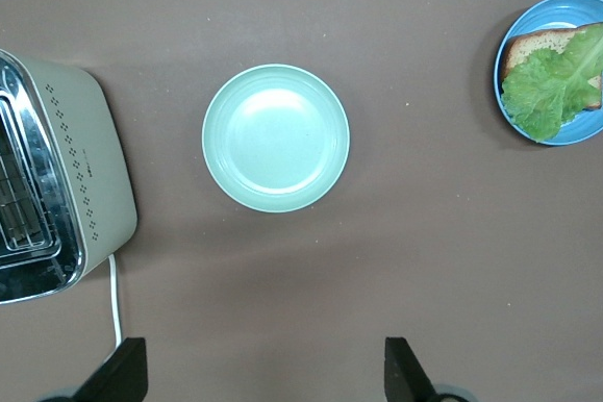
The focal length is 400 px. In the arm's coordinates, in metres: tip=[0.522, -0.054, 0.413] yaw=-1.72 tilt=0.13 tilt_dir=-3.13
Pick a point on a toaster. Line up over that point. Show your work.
Toaster: pixel (38, 142)
Going straight down, the gripper lands at: (279, 175)
Gap right in the image: about -0.224 m
Gap up in the image: about 0.068 m
Image right, in the arm's axes = (cos(yaw), sin(yaw)) = (cos(-1.72), sin(-1.72)) = (-0.149, -0.989)
Image up, in the arm's axes = (-sin(yaw), cos(yaw)) = (0.989, -0.149)
Move = gap right * image right + gap up * image up = -0.224 * (-0.149, -0.989) + 0.068 * (0.989, -0.149) = (0.101, 0.211) m
Goal = tip + move = (0.522, -0.054) + (0.101, 0.211) = (0.623, 0.157) m
Length of the move = sqrt(0.101^2 + 0.211^2) = 0.234 m
Lined up already (within 0.02 m)? 0.234 >= 0.02, so no
